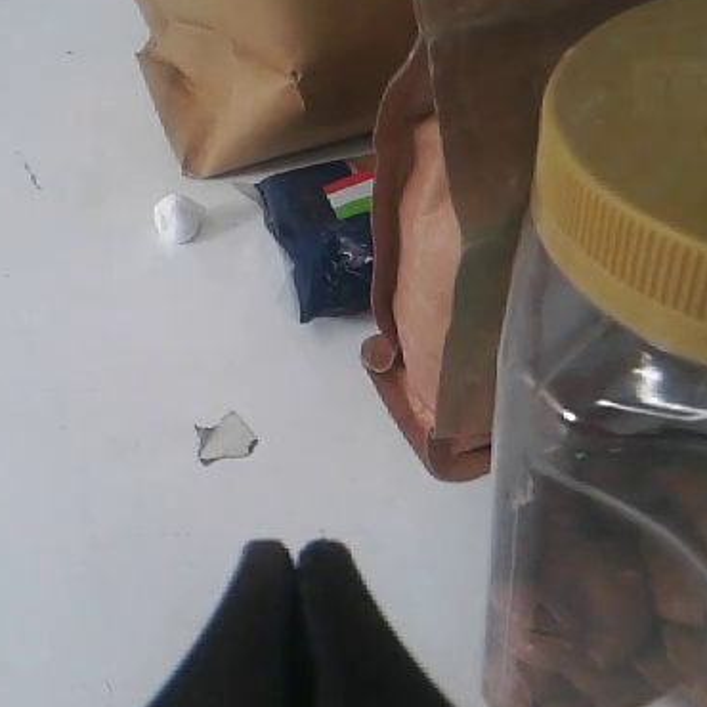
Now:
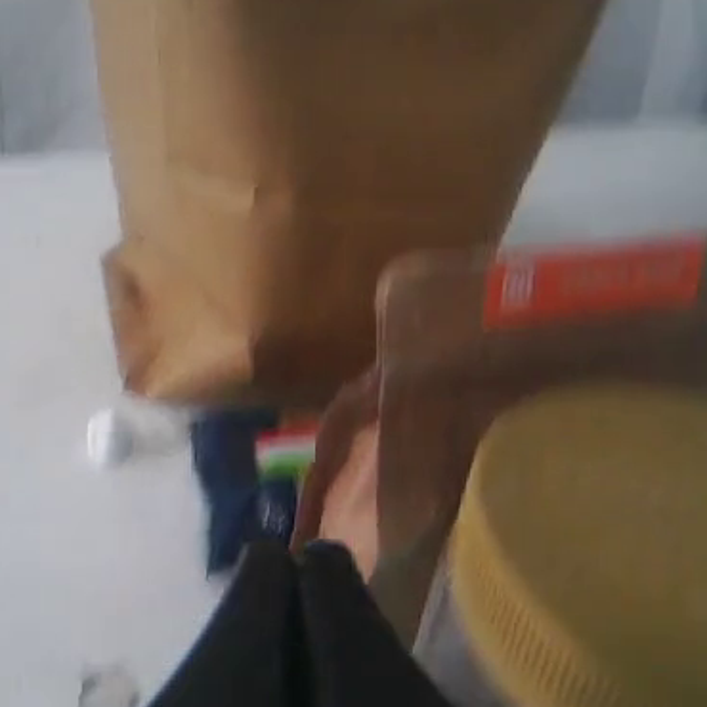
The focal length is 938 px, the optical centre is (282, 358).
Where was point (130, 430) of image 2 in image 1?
[197, 209]
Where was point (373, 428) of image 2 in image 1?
[432, 113]
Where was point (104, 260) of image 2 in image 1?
[139, 56]
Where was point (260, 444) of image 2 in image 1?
[329, 189]
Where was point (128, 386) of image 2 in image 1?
[187, 168]
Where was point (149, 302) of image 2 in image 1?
[195, 80]
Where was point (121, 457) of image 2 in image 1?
[192, 235]
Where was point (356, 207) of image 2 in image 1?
out of view
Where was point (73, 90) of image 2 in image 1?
out of view
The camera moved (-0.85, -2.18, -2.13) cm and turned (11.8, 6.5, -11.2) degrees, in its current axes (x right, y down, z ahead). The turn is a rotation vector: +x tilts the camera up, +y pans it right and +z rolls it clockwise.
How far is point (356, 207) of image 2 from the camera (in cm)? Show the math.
Same point in image 1: out of view, so can't triangulate
Estimated depth ~ 39.3 cm
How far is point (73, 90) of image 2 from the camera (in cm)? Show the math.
Same point in image 1: out of view, so can't triangulate
Estimated depth ~ 76.7 cm
